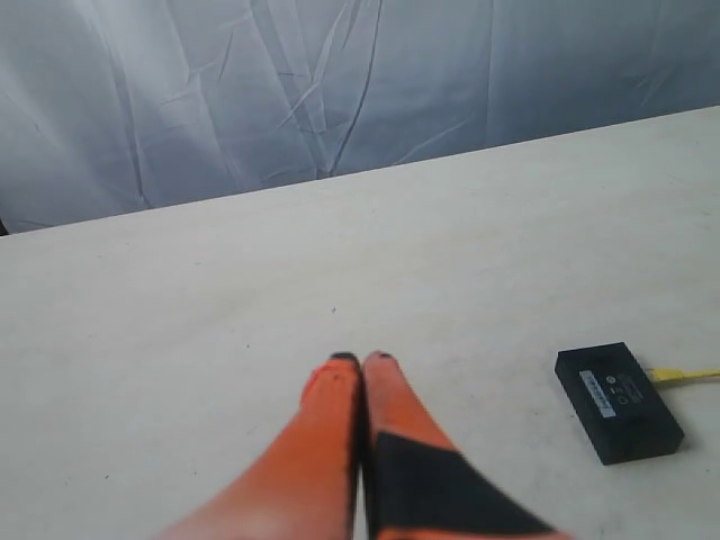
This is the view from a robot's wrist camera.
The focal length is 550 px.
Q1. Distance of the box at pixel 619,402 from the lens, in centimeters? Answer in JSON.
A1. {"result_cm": 39.4}

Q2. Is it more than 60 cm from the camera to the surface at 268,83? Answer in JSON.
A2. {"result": true}

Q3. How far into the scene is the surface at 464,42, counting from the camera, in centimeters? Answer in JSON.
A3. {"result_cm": 77.5}

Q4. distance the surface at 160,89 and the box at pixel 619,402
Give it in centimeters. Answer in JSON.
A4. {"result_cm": 63.6}

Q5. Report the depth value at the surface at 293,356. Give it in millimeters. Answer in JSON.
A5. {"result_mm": 482}

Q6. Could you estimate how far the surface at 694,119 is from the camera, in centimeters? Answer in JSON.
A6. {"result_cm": 76.6}

